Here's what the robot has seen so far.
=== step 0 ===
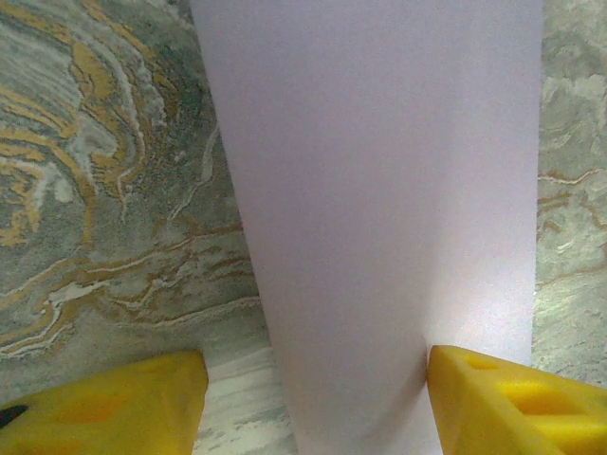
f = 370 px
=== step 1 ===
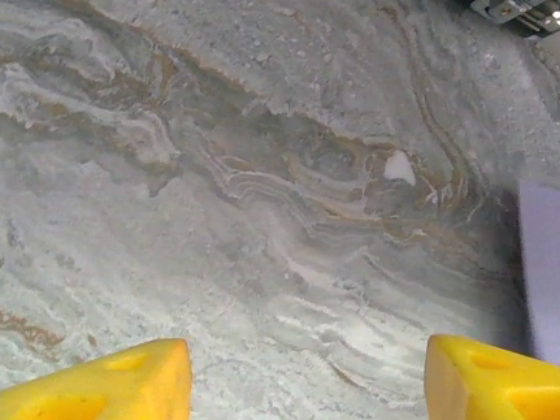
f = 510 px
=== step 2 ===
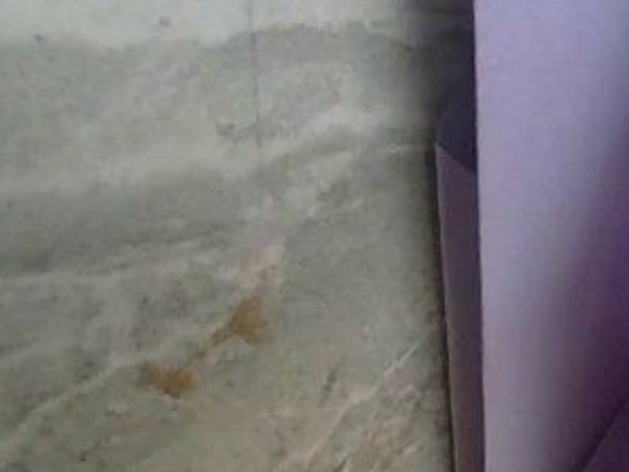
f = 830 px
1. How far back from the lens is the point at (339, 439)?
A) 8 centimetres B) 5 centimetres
A
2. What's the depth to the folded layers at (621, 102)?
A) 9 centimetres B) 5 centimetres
A
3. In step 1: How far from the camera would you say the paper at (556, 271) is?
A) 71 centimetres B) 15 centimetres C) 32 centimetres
C
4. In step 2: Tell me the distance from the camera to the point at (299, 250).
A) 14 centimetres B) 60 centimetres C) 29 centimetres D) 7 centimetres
D
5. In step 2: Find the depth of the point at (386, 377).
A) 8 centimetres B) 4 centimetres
A
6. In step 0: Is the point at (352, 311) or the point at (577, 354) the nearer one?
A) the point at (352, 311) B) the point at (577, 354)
A
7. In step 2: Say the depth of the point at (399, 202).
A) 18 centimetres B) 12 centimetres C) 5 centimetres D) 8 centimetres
D
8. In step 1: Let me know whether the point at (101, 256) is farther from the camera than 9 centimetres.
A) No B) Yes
B
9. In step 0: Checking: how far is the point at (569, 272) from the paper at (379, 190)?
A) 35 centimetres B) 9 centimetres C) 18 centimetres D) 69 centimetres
B
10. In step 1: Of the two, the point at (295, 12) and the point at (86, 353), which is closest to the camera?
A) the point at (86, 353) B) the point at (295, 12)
A
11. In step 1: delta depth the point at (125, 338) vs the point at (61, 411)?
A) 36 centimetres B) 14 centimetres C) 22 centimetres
B
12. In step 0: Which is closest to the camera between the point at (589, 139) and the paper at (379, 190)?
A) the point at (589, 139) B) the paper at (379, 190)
B
